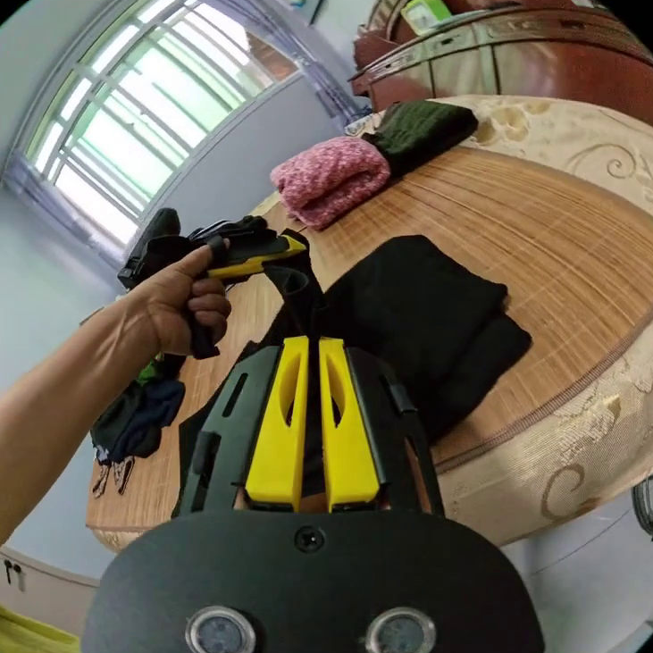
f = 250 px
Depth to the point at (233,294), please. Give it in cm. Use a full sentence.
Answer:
In this image, the depth of the point at (233,294) is roughly 81.9 centimetres.
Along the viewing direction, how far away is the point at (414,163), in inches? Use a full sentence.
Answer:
The range from the camera to the point at (414,163) is 23.9 inches.
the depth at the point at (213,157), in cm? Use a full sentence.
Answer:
Along the camera's viewing axis, the point at (213,157) is 177.6 centimetres out.
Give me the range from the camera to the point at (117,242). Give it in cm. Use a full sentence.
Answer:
The distance from the camera to the point at (117,242) is 201.0 centimetres.
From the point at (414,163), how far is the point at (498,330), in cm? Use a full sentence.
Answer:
In the real scene, the point at (414,163) and the point at (498,330) are separated by 59.0 centimetres, point to point.
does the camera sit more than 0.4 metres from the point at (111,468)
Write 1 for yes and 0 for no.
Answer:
1
